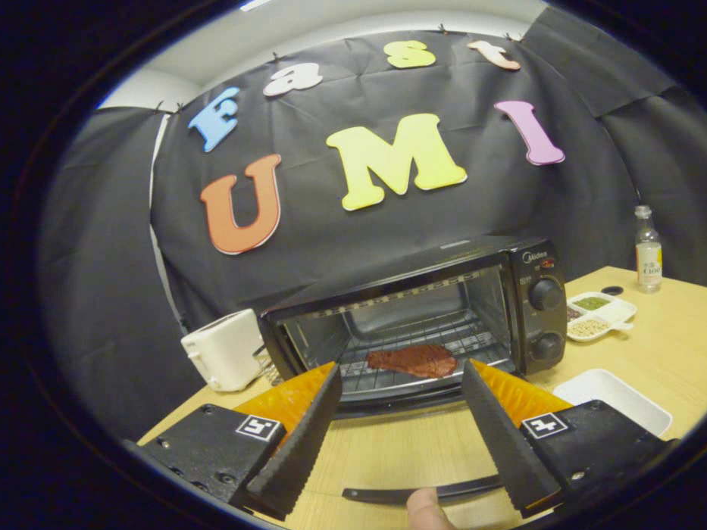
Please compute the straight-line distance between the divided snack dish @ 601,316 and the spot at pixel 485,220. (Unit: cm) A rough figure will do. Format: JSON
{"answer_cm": 40}

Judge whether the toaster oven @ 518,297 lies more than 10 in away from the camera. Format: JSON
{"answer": false}

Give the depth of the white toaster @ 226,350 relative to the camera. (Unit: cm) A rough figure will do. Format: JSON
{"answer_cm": 43}

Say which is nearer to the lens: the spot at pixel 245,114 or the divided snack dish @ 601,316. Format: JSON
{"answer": "divided snack dish @ 601,316"}

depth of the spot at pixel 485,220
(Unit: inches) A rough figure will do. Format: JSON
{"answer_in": 22}

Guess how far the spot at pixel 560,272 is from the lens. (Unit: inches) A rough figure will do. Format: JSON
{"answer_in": 7}

